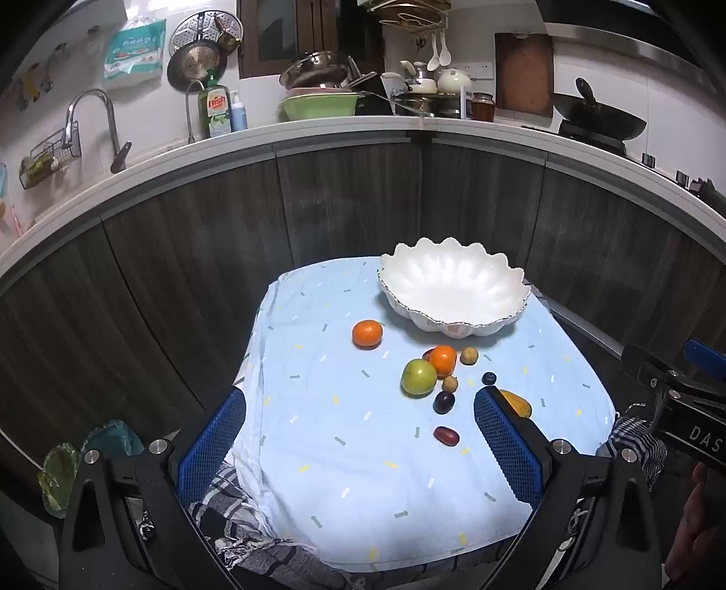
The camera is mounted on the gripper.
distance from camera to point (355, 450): 0.30 metres
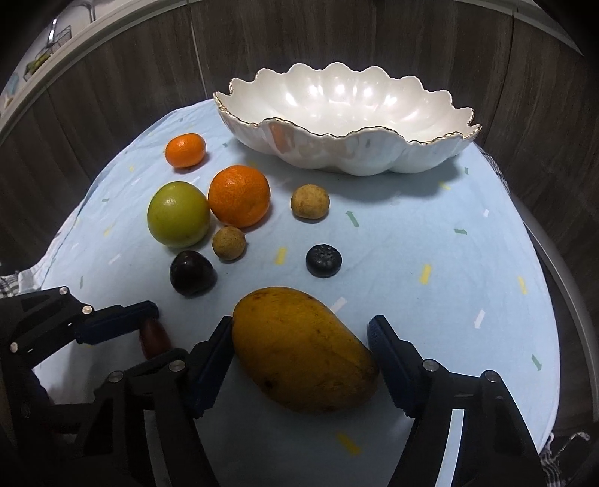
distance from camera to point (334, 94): 0.29 metres
